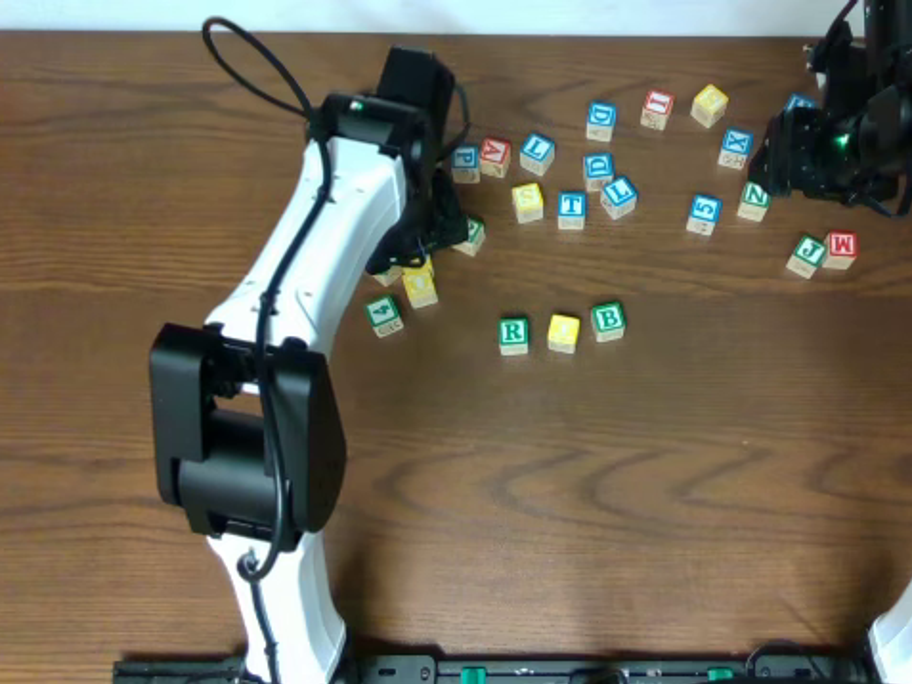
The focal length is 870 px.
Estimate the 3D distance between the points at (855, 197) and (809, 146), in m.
0.061
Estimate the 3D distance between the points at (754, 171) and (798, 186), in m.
0.094
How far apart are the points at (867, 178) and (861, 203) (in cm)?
6.8
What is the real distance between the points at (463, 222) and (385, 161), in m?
0.210
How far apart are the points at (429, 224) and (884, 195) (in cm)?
38.2
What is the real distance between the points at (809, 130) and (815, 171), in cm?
3.2
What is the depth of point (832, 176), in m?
0.688
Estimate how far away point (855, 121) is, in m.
0.655
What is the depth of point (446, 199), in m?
0.793
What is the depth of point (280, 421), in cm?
47.4
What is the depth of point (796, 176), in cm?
69.2
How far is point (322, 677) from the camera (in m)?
0.654
